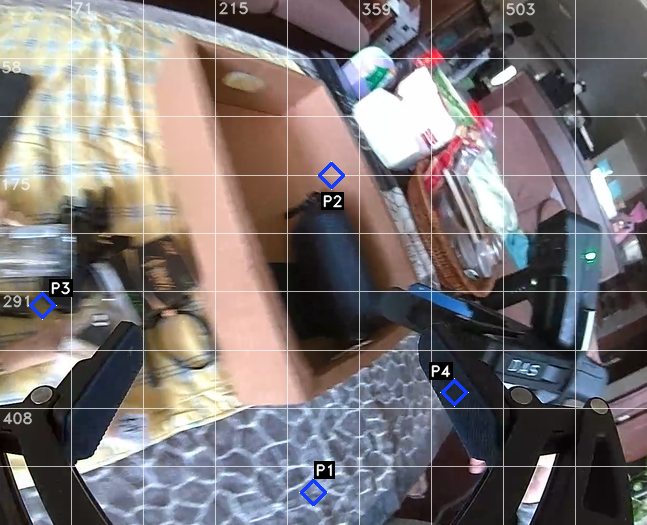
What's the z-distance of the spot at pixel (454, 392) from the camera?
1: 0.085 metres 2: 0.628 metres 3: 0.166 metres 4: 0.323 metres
1: 0.085 metres
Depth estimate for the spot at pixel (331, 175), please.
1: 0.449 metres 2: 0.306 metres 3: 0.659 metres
1: 0.449 metres
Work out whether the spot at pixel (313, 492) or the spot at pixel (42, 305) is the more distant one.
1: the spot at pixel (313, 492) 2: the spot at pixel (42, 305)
1: the spot at pixel (313, 492)
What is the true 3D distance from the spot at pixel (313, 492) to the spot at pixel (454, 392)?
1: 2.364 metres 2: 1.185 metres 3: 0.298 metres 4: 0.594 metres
3: 0.298 metres
